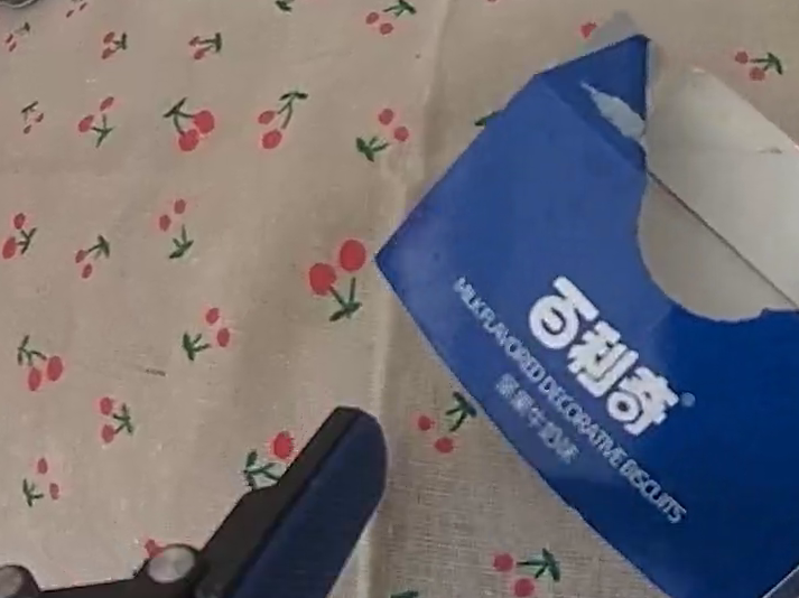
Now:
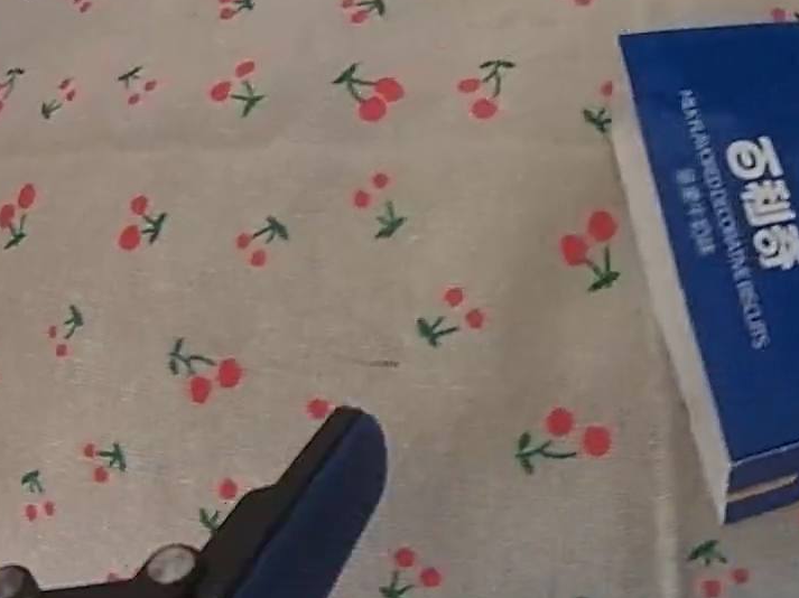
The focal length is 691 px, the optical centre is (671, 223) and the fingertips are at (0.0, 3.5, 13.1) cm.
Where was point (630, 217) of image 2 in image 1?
[376, 249]
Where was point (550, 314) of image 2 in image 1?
[290, 340]
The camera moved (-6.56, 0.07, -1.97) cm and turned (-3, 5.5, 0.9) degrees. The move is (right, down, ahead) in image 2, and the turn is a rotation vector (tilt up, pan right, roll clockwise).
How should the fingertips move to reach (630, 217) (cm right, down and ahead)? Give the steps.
In image 1: (376, 249)
Lens distortion: large, but it has little effect on this depth
With the camera's turn undone = (376, 249) rotated by (3, -5.5, -0.9) degrees = (294, 219)
Parallax in x = 294 − 630 = -336 px
Pixels from centre = 294 − 671 = -377 px
Depth = (focal length × move right − pixels from centre × move ahead) ÷ parallax = (691 × (-6.56) − (-377) × (-1.97)) ÷ (-336) = (-4532.96 − 742.69) ÷ (-336) = -5275.65 ÷ (-336) = 15.7 cm
Right of the camera = (x − centre x) × depth ÷ focal length = (630 − 671) × 15.7 ÷ 691 = -0.9 cm
Down from the camera = (y − centre y) × depth ÷ focal length = (217 − 223) × 15.7 ÷ 691 = -0.1 cm
Offset = (right, down, depth) − fingertips = (-0.9, -0.1, 15.7) − (0.0, 3.5, 13.1) = (-0.9, -3.6, 2.6) cm
Between the fingers? no
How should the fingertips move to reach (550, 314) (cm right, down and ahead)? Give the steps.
In image 1: (290, 340)
Lens distortion: too large to triangulate
Estimated depth ≈ 13.8 cm
Right of the camera = (x − centre x) × depth ÷ focal length = (550 − 671) × 13.8 ÷ 691 = -2.4 cm
Down from the camera = (y − centre y) × depth ÷ focal length = (314 − 223) × 13.8 ÷ 691 = 1.8 cm
Offset = (right, down, depth) − fingertips = (-2.4, 1.8, 13.8) − (0.0, 3.5, 13.1) = (-2.4, -1.7, 0.7) cm
Between the fingers? maybe
